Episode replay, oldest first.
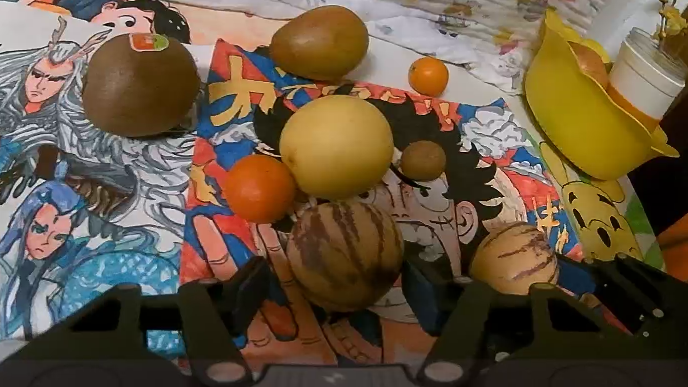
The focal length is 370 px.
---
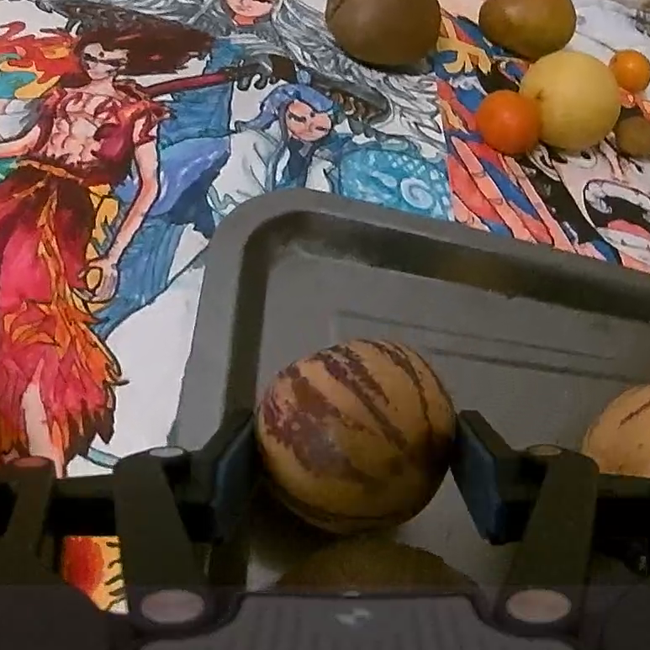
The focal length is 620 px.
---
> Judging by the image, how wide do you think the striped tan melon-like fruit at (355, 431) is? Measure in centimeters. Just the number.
4.8
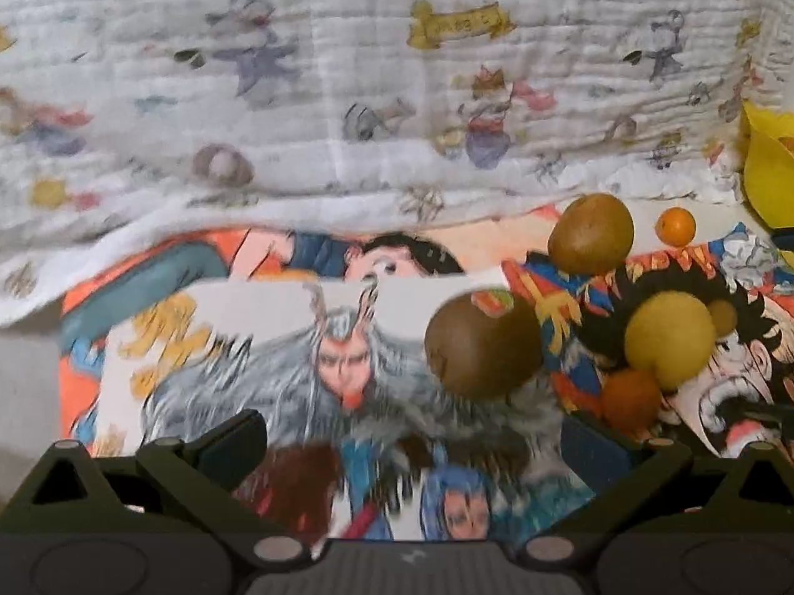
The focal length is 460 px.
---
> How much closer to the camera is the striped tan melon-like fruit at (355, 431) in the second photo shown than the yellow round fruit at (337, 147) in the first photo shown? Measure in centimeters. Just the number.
3.5
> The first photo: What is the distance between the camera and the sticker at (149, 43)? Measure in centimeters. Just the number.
15.9
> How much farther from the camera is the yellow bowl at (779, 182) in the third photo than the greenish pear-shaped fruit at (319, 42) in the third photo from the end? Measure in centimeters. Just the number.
10.0
